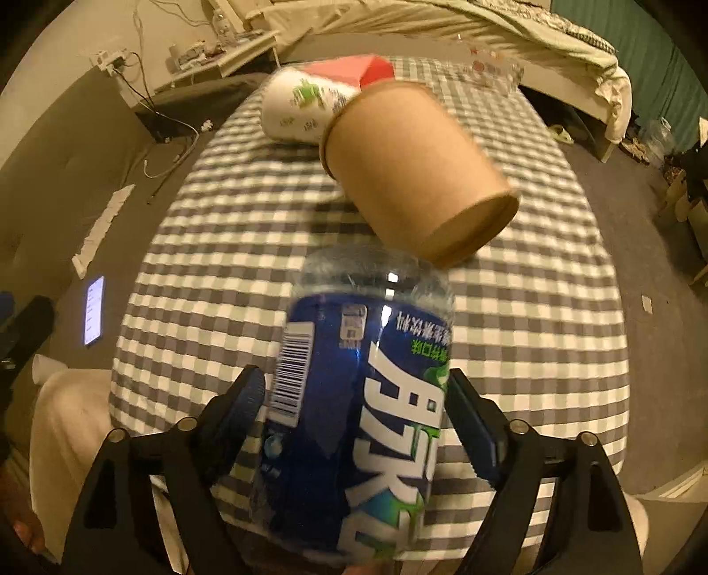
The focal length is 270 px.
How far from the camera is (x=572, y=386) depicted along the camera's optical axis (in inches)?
4.76

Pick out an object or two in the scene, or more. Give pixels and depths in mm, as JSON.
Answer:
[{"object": "blue-labelled bottle", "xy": [359, 397], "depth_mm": 74}]

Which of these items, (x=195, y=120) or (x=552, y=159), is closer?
(x=552, y=159)

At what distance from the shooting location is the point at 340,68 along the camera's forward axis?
187 millimetres

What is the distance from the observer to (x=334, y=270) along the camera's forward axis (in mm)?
90

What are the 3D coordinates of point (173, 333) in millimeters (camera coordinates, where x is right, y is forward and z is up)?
(-123, 156, -25)

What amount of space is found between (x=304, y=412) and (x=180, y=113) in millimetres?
953

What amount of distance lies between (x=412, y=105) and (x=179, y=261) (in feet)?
0.631

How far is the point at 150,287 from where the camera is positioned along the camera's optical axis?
17.4 centimetres

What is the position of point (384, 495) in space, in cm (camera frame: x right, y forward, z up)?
(0.9, 6.5, -5.9)

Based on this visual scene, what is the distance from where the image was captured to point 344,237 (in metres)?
0.174

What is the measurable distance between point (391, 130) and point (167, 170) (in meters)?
0.748

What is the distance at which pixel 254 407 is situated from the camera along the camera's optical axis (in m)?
0.098

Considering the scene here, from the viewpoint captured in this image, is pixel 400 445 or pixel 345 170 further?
pixel 345 170

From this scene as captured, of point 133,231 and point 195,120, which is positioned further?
point 195,120

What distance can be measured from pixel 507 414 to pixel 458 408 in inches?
2.36

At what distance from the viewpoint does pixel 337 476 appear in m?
0.066

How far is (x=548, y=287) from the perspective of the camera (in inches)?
5.82
